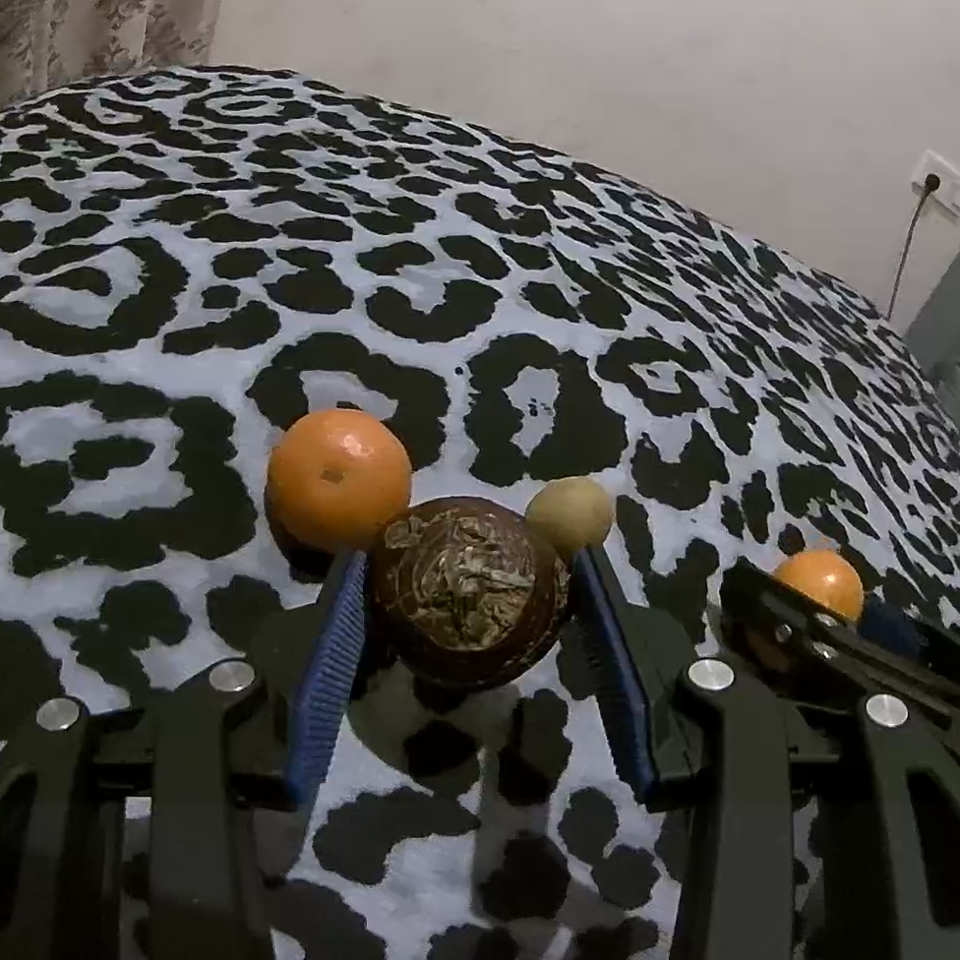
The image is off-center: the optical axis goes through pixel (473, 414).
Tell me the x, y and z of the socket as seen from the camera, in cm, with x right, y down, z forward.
(111.2, -48.6, 99.1)
